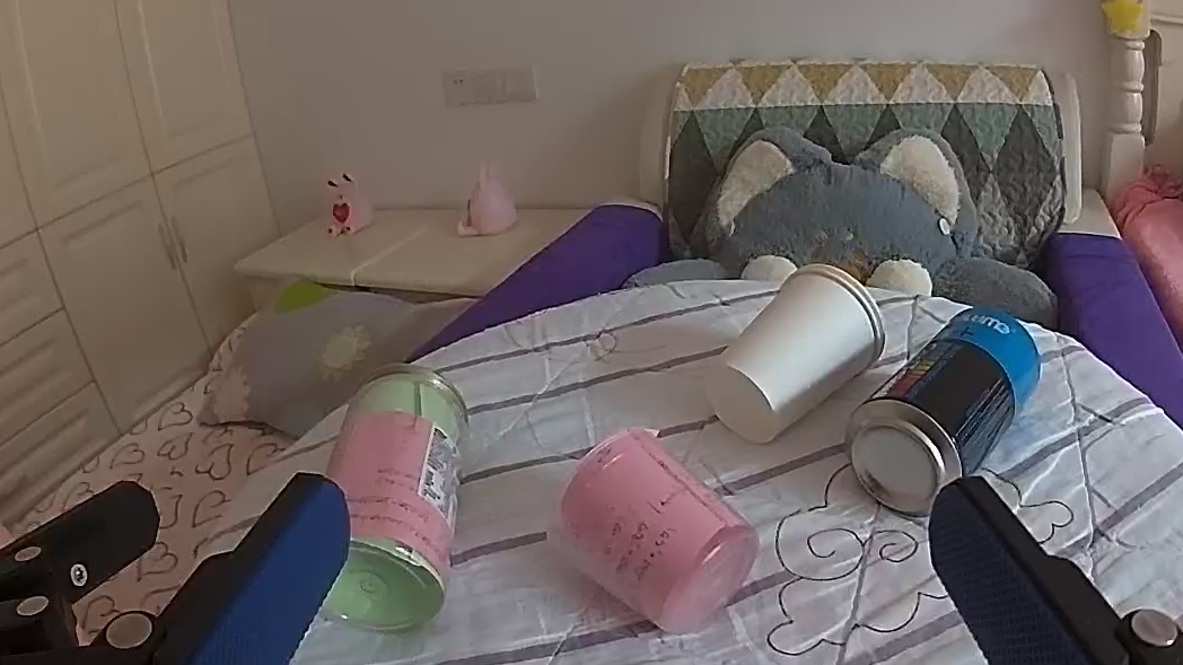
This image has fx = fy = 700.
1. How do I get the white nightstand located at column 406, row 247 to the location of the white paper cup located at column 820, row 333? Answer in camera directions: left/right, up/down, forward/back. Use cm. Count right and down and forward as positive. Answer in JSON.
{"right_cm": 60.4, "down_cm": 10.8, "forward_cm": -110.9}
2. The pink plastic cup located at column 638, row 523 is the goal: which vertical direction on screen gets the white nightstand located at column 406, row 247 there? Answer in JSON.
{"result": "down"}
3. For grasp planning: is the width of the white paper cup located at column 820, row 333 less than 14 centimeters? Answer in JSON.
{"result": true}
